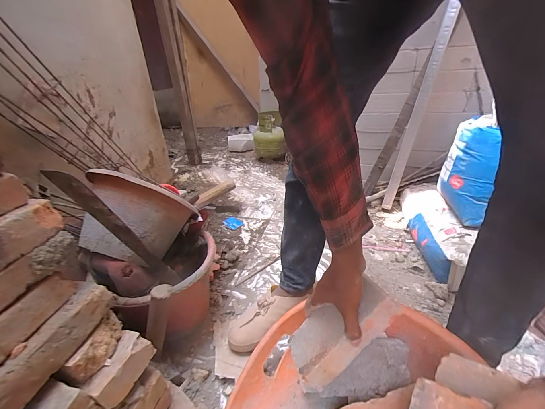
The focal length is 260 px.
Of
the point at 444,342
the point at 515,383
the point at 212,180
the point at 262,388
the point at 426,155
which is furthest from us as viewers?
the point at 212,180

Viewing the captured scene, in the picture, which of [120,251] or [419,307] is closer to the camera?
[120,251]

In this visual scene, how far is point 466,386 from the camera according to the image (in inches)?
12.99

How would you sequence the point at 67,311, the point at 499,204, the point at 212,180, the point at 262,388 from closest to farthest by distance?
the point at 67,311
the point at 499,204
the point at 262,388
the point at 212,180

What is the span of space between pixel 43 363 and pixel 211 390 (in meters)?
0.357

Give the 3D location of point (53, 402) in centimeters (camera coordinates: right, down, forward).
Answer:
(-25.1, 22.7, 30.3)

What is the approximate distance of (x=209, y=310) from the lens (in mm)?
731

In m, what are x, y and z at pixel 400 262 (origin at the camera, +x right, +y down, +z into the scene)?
(0.419, 0.190, 0.864)

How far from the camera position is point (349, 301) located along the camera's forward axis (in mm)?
390

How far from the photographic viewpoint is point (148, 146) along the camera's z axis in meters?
1.330

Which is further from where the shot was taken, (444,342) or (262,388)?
(262,388)

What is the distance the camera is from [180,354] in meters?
0.624

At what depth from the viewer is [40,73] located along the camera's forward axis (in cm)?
79.5

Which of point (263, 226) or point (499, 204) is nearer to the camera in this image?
point (499, 204)

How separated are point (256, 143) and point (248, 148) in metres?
0.362

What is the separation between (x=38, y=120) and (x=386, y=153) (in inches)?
47.47

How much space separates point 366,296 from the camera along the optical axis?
1.343 feet

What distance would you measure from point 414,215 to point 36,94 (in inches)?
52.93

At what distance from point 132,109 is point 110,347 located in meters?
1.162

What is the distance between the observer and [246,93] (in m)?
2.505

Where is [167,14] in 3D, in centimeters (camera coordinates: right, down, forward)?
(-60.1, -108.1, 150.8)

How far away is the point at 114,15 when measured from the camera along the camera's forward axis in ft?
3.648

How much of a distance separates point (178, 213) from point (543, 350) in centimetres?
88.4
